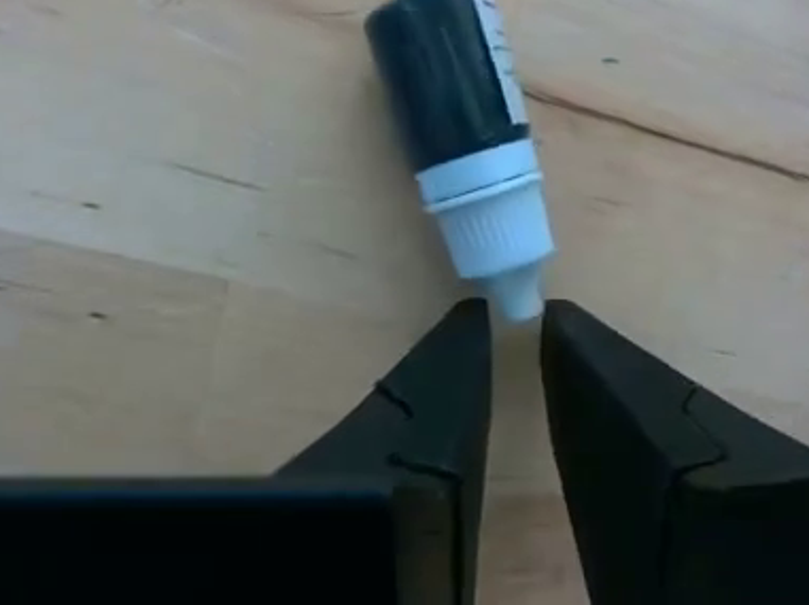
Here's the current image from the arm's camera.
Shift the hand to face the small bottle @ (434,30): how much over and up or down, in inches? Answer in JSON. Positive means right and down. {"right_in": -0.5, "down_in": -1.9}
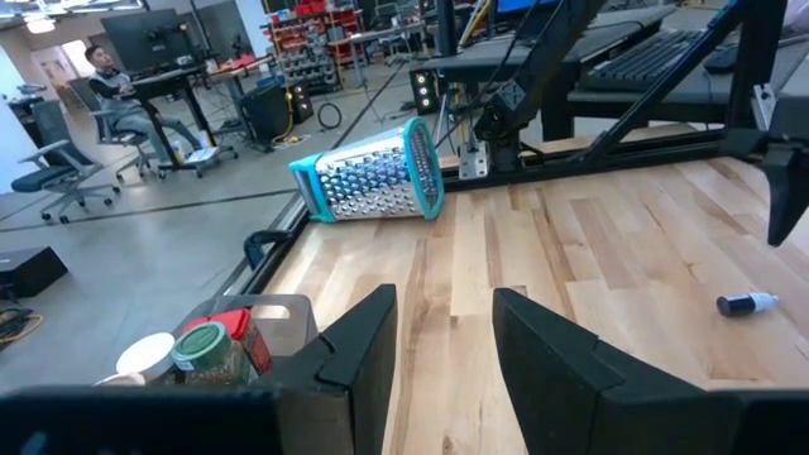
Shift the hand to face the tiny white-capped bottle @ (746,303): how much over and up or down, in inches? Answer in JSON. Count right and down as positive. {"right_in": 11.9, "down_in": 5.3}
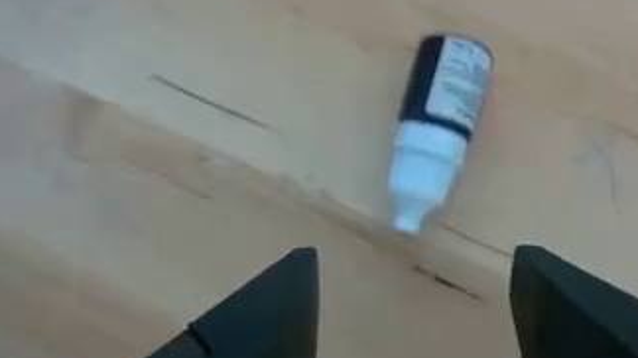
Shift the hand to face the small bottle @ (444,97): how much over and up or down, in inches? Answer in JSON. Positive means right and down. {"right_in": 0.3, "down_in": -0.7}
